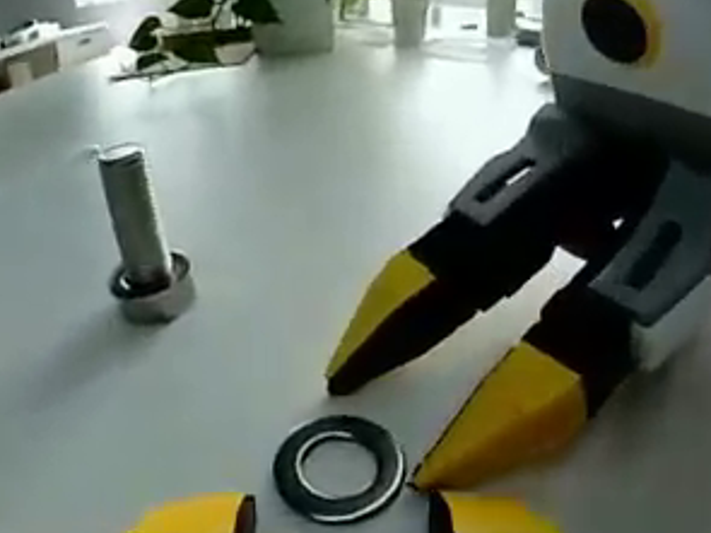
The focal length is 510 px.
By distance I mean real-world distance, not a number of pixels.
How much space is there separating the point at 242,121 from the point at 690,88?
350 mm

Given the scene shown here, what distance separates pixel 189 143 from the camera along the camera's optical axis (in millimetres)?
357

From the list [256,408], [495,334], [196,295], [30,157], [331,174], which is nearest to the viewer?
[256,408]

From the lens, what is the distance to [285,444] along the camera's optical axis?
131mm

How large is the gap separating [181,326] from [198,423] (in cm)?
4.8

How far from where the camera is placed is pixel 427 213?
250mm

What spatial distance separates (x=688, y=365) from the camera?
0.497 feet

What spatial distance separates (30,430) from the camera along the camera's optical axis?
131 millimetres

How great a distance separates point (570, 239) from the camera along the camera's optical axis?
0.543ft

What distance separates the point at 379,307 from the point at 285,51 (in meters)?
0.652

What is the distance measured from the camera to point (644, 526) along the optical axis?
10.3cm

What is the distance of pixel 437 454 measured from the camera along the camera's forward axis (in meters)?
0.115

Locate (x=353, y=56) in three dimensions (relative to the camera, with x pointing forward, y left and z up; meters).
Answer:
(0.654, 0.001, 0.287)

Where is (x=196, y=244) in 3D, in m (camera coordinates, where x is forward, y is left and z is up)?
(0.227, 0.074, 0.010)

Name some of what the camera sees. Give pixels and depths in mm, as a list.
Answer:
- threaded stud [138,227]: 162 mm
- washer [338,469]: 127 mm
- table [10,478]: 115 mm

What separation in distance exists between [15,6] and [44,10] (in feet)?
1.589

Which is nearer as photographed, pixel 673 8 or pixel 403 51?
pixel 673 8

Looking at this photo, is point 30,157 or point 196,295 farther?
point 30,157
